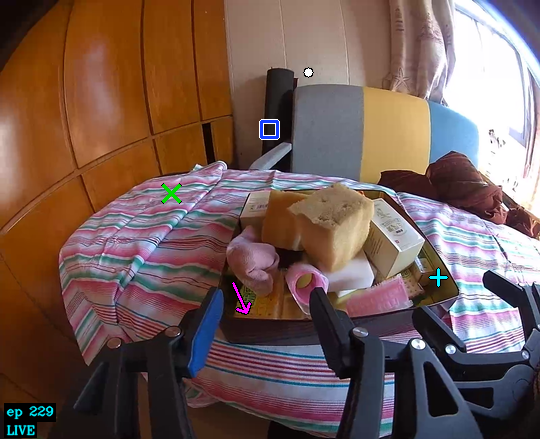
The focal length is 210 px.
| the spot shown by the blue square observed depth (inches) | 43.5 |
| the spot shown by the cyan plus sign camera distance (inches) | 7.6 |
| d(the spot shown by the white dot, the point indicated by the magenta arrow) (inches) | 54.4 |
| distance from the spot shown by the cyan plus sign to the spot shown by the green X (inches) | 25.1 |
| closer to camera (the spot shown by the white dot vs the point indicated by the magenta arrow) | point indicated by the magenta arrow |
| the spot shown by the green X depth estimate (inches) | 21.8 |
